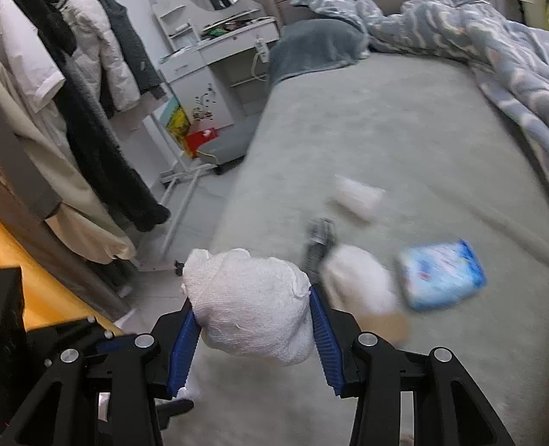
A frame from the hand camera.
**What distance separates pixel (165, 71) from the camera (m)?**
approx. 1.365 meters

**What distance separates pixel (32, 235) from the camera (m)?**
approx. 0.540 meters

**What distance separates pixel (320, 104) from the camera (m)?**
approx. 0.550 meters

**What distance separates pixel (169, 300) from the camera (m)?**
approx. 0.870 meters

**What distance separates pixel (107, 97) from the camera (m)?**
approx. 0.846 meters

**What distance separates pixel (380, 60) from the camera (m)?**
approx. 0.712 meters

